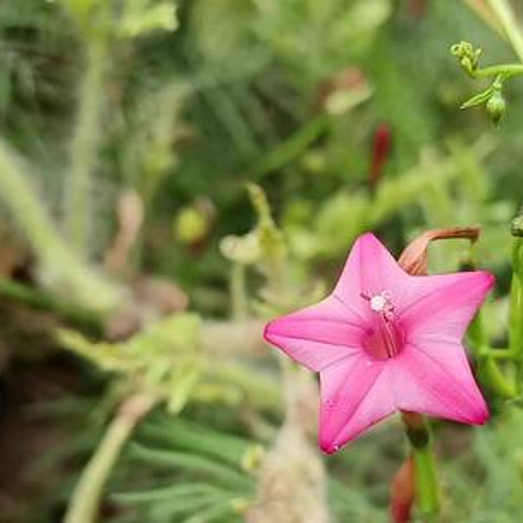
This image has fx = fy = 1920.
Q1. Depth of the flower center at (x=382, y=327) from the viewer?
1: 9.6 cm 2: 17.0 cm
A1. 2: 17.0 cm

Q2. Tell me the distance from the viewpoint to the slender green branch at (x=86, y=143).
1: 23.9 cm 2: 13.3 cm
A2. 1: 23.9 cm

Q3. How far away does point (x=210, y=136) sit from the point where this was shot?
1: 27.2 cm 2: 89.2 cm 3: 49.3 cm 4: 161.5 cm
A3. 1: 27.2 cm

Q4. Any idea how far the flower center at (x=382, y=327) is from the slender green branch at (x=86, y=143)?
1: 20.3 cm 2: 7.9 cm 3: 12.7 cm 4: 5.0 cm
A4. 2: 7.9 cm

Q5. Depth to point (x=425, y=90), please.
1: 16.6 cm 2: 26.8 cm
A5. 2: 26.8 cm

Q6. Could you estimate how far point (x=71, y=408) is from the camera?
1: 25.9 cm 2: 237.8 cm 3: 113.6 cm 4: 54.3 cm
A6. 1: 25.9 cm

Q7. Depth estimate for point (x=499, y=145), please.
1: 117.2 cm 2: 27.0 cm 3: 56.2 cm 4: 244.3 cm
A7. 2: 27.0 cm

Q8. Checking: how far is point (x=71, y=408) from point (x=499, y=145)?
1: 7.0 cm 2: 2.3 cm 3: 4.0 cm
A8. 1: 7.0 cm

